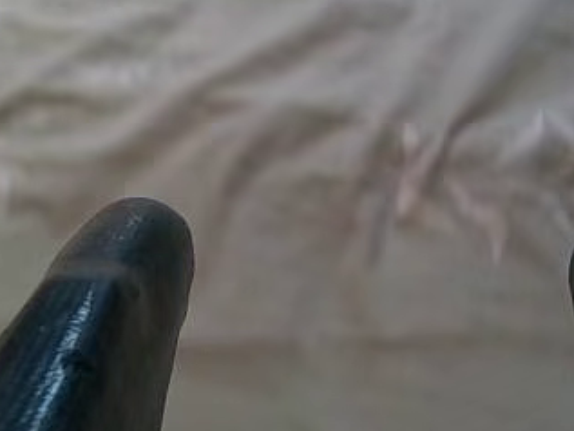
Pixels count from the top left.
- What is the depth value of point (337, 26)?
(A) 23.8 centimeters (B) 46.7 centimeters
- (B)
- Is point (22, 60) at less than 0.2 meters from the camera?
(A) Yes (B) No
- (B)
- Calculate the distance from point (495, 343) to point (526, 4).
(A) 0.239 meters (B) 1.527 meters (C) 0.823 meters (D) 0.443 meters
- (A)
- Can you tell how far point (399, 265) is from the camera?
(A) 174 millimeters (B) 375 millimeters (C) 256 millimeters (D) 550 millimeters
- (B)
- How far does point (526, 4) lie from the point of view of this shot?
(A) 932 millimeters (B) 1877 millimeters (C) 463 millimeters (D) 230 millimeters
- (C)
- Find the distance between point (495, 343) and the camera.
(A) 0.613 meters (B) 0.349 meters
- (B)
